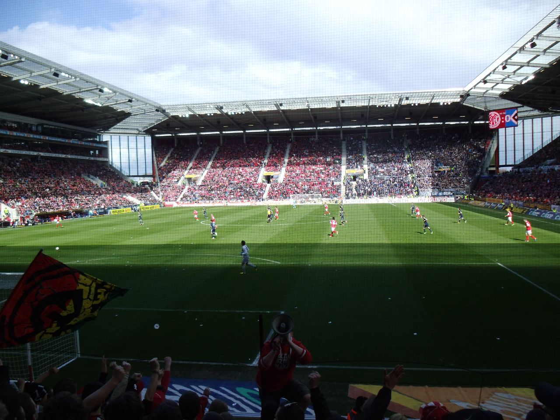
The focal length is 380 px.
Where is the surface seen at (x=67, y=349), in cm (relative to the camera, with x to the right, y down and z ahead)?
(-448, 295, 798)

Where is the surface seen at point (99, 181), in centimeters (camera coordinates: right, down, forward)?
(-2514, -392, 5262)

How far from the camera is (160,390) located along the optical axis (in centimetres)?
386

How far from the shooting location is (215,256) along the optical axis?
17.4 meters

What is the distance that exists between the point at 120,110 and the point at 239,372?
144 feet

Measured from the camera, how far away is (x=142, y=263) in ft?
52.8

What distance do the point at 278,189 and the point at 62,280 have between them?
49.9 meters

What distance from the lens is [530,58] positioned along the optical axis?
84.2 ft

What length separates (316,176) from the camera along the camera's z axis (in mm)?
55938

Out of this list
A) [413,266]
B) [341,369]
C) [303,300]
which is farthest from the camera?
[413,266]

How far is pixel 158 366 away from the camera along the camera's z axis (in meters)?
3.66

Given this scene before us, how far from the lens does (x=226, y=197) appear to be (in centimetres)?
5419

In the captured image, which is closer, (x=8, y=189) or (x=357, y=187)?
(x=8, y=189)

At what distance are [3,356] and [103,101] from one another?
37.0 m

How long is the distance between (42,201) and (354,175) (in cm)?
4000

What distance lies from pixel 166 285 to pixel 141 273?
2234mm

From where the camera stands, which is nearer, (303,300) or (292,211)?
(303,300)

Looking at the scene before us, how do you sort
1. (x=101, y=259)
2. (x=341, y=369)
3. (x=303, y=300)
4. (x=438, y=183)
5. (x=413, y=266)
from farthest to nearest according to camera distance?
(x=438, y=183), (x=101, y=259), (x=413, y=266), (x=303, y=300), (x=341, y=369)

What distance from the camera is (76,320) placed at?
502cm

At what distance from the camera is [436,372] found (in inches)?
261

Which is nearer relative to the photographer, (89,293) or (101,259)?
(89,293)

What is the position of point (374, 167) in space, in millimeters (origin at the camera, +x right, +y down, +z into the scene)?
(14003, -6271, 56250)

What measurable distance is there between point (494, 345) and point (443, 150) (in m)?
53.2
